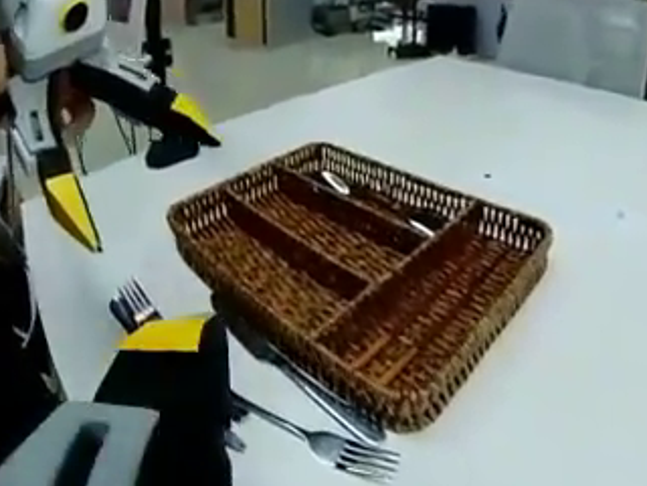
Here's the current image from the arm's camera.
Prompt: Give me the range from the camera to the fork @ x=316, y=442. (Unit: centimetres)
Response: 29.7 cm.

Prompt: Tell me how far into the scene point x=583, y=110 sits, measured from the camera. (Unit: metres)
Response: Roughly 0.771 m from the viewpoint.

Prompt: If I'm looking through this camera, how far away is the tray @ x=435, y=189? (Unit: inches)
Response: Estimated at 19.0 in.

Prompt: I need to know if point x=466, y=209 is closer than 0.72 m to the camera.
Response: Yes

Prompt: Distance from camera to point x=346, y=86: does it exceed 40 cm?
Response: Yes

